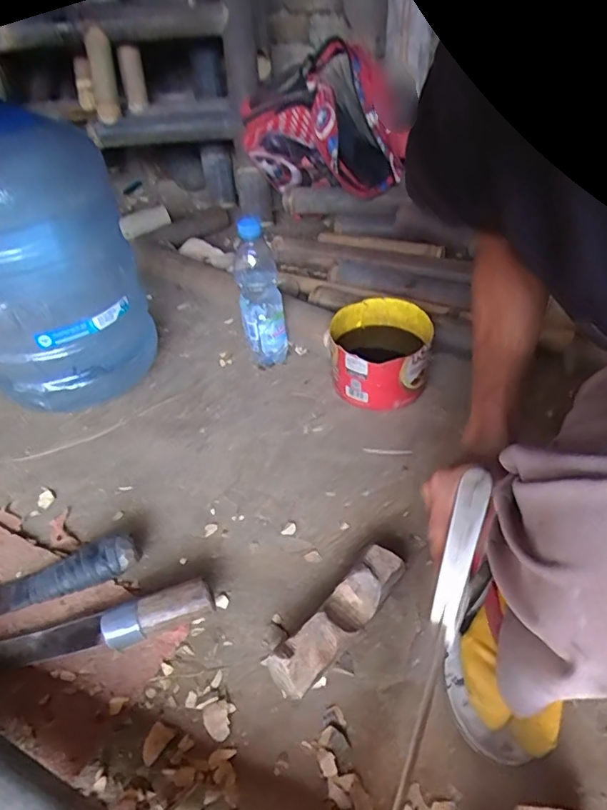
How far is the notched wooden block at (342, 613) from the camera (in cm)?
52.2
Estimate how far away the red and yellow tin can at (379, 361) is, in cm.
80.7
